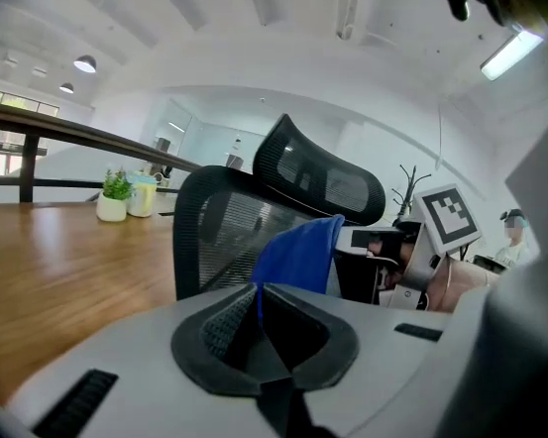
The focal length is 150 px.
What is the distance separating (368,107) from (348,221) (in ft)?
5.800

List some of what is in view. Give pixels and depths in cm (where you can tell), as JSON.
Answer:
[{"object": "cloth", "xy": [299, 254]}, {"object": "backrest", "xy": [231, 230], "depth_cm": 23.6}]

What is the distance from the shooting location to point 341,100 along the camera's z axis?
4.343ft

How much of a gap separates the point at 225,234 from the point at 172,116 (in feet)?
13.943

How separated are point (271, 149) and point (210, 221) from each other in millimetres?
142

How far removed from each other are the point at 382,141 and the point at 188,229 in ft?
6.347

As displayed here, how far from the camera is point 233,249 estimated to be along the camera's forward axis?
240 millimetres

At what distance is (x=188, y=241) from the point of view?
192mm

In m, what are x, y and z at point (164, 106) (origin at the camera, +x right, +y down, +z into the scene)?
(-2.423, -2.567, 2.355)

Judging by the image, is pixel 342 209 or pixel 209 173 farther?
pixel 342 209

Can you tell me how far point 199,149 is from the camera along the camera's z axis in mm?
3730

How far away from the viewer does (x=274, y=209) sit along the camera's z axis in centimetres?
27.6

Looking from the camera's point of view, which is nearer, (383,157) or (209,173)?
(209,173)

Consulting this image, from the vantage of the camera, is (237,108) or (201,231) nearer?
(201,231)

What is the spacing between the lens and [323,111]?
1.513 m

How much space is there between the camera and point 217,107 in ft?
10.758

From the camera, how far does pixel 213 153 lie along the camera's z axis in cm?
368.6

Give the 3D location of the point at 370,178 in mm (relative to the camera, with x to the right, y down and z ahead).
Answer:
(255, -103, 357)
